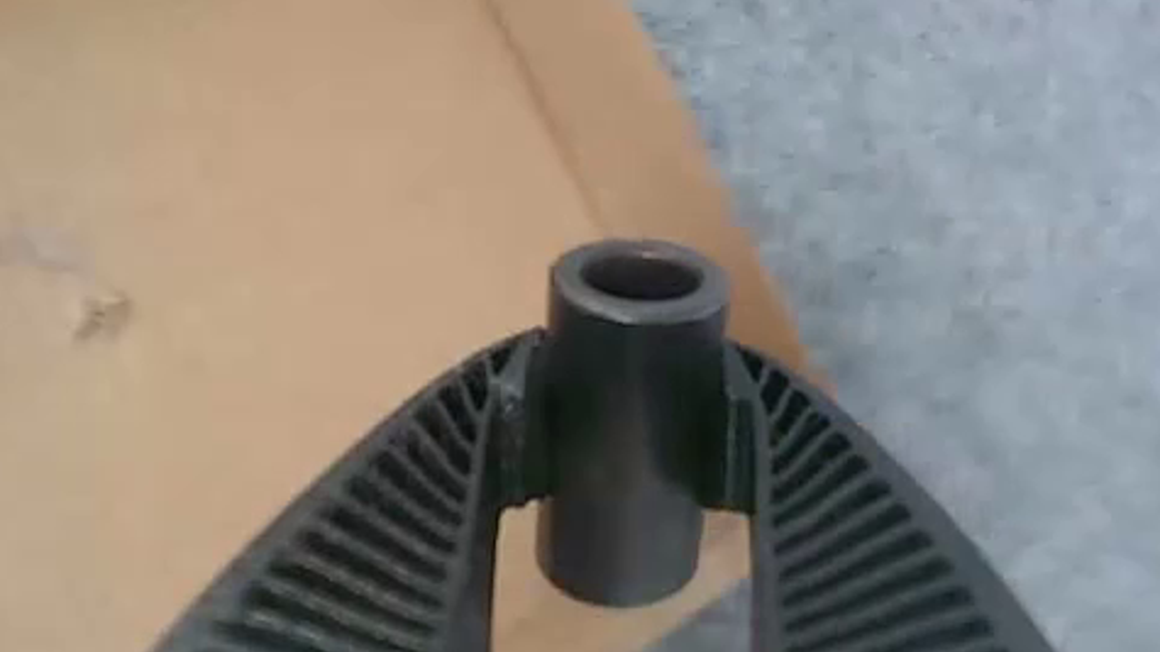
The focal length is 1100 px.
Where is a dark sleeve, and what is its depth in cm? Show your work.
Location: (628, 435)
Opposite edges: (634, 240), (634, 606)
Span in pixels = 606 - 240 = 366 px
Physical span: about 3.9 cm
Distance = focal length * physical span / span in pixels = 1100 * 3.9 / 366 = 11.7 cm
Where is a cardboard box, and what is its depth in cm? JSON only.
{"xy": [196, 164], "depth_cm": 20.3}
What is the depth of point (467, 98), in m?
0.23
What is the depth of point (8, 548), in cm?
16.8
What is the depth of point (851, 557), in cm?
9.1
